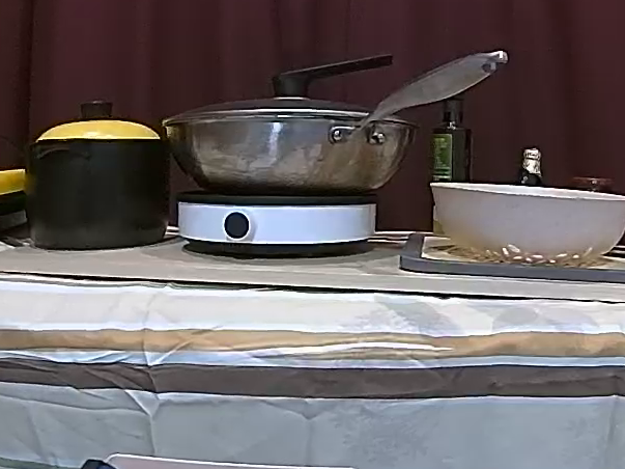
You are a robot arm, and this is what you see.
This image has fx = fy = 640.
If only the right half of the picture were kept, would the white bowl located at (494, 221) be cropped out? No
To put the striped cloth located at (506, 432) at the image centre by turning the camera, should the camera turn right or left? Right
